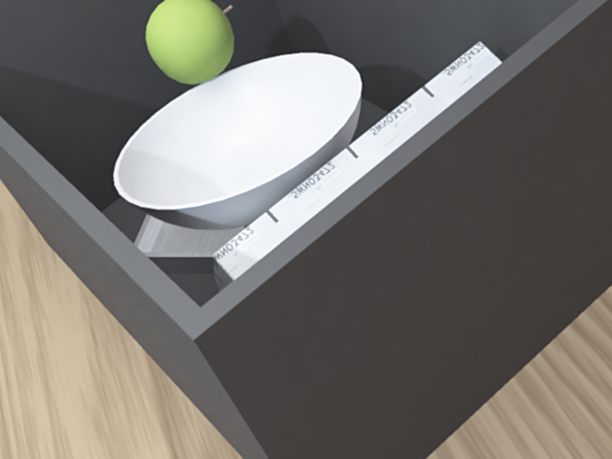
From the viewpoint, the point at (170, 245) is farther than the point at (587, 56) by approximately 278 mm.
The distance from the camera to the bowl at (240, 141) is 678 mm.
In camera coordinates, the point at (308, 188) has a depth of 547 mm.
By my estimate, the point at (576, 300) is 614 mm from the camera.
From the viewpoint of this photo, the point at (228, 183) is 651 mm away.
The front-to-back separation from the point at (257, 389) back to the point at (528, 254) is 97 mm.
A string stretched from the point at (587, 56) to the point at (528, 254) would measure 120 mm.
